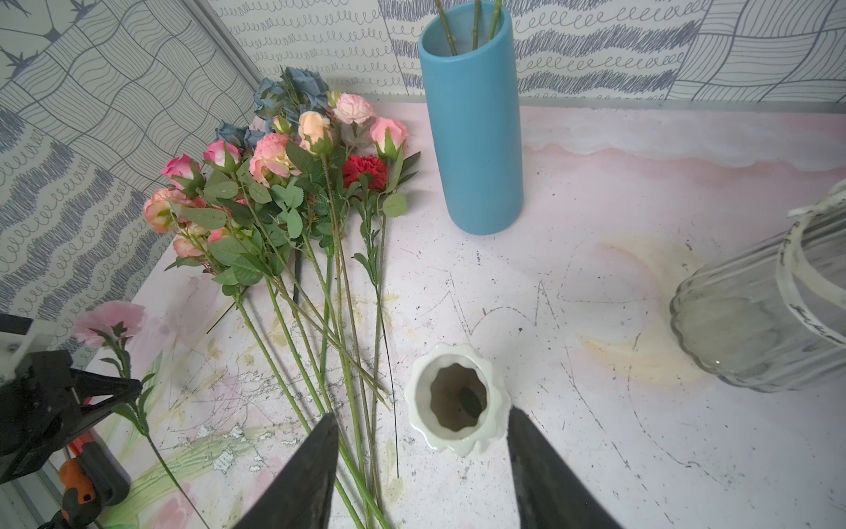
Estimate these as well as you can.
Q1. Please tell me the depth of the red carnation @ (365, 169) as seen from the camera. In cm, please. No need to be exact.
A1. 42 centimetres

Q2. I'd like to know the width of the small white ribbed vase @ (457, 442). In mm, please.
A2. 50 millimetres

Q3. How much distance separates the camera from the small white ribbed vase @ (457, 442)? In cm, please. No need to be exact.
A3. 15 centimetres

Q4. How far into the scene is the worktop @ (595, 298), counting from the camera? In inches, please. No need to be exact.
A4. 13 inches

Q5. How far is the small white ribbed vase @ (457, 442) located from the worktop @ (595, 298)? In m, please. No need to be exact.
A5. 0.25 metres

